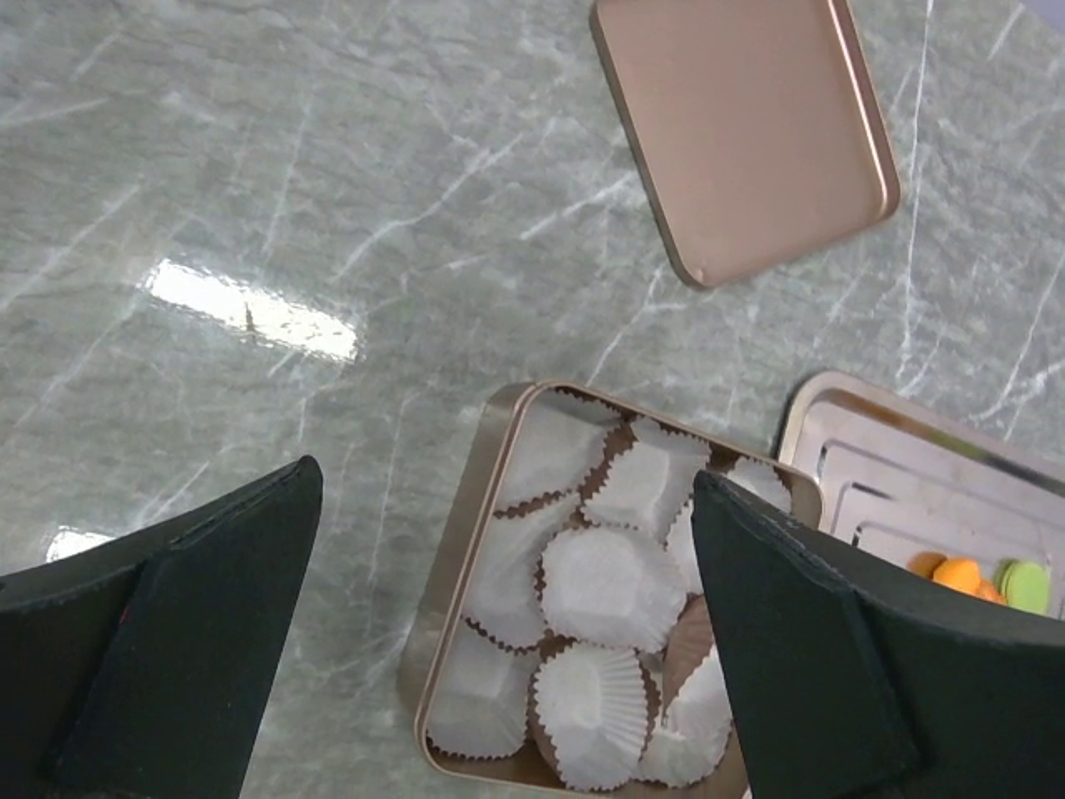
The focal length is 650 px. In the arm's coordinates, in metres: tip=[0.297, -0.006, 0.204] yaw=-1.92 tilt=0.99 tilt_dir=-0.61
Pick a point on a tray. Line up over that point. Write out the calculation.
Tray: pixel (916, 483)
Where the gripper would land: (384, 457)
Error right in the image ≈ 0.366 m
Error up in the image ≈ -0.019 m
Image right, in the arm's axes = (cos(yaw), sin(yaw)) = (cos(-1.92), sin(-1.92)) = (-0.342, -0.940)
Image up, in the arm's axes = (-sin(yaw), cos(yaw)) = (0.940, -0.342)
Move = error right × image right + error up × image up = 0.366 × (-0.342, -0.940) + (-0.019) × (0.940, -0.342) = (-0.143, -0.338) m
Goal = tip + move = (0.297, -0.006) + (-0.143, -0.338) = (0.154, -0.344) m
Length of the move = √((-0.143)² + (-0.338)²) = 0.367 m
Lined up before the move (within 0.02 m)? 0.367 ≥ 0.02, so no
